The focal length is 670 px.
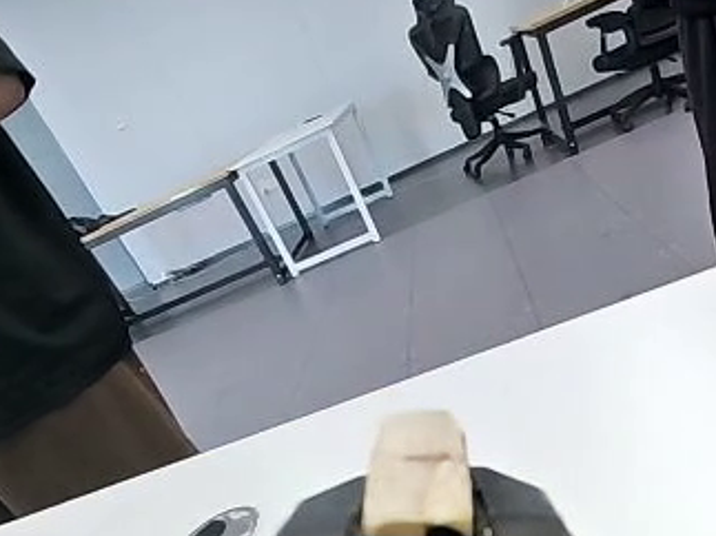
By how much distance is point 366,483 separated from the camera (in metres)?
0.08

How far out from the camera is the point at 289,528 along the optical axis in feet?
0.25

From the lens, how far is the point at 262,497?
422 mm

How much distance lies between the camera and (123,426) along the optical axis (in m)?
0.85

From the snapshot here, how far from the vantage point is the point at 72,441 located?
0.82m

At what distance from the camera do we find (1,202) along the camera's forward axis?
82.5cm

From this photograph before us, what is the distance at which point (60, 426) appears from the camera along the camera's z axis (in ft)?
2.69

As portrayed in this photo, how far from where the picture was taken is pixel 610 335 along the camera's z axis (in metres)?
0.39
